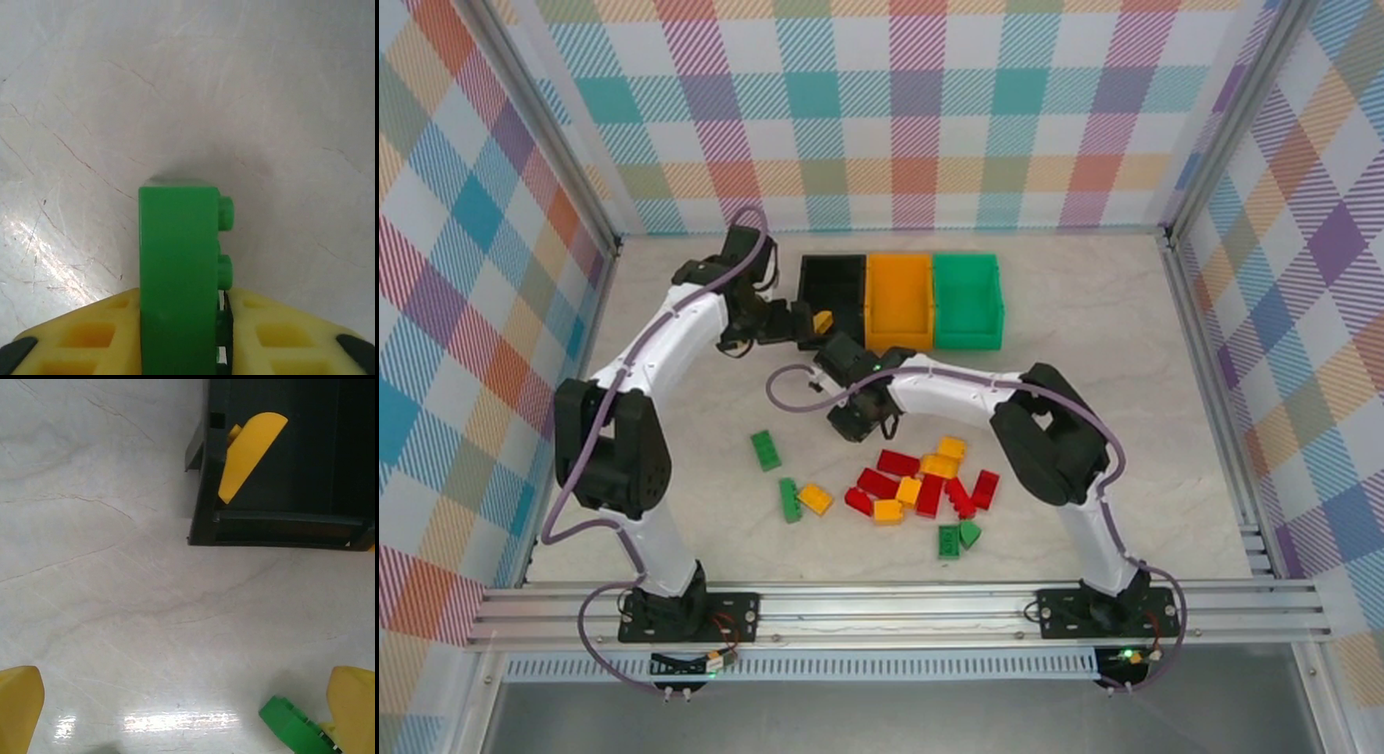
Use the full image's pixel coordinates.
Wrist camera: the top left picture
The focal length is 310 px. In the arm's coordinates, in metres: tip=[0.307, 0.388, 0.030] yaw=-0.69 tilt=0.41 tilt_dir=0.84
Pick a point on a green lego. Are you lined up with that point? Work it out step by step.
Green lego: pixel (178, 250)
Spot straight below the gripper: (185, 304)
Offset right in the image ≈ -0.002 m
Offset up in the image ≈ 0.021 m
Image right, in the arm's axes = (cos(yaw), sin(yaw)) = (cos(-0.69), sin(-0.69)) = (0.771, -0.637)
Image up, in the arm's axes = (-sin(yaw), cos(yaw)) = (0.637, 0.771)
Move = offset right * image right + offset up * image up = -0.002 * (0.771, -0.637) + 0.021 * (0.637, 0.771) = (0.012, 0.017) m
New position = tip + move = (0.307, 0.388) + (0.012, 0.017) = (0.319, 0.405) m
Distance to move = sqrt(0.012^2 + 0.017^2) = 0.021 m
Lined up (within 0.02 m)? 0.021 >= 0.02, so no
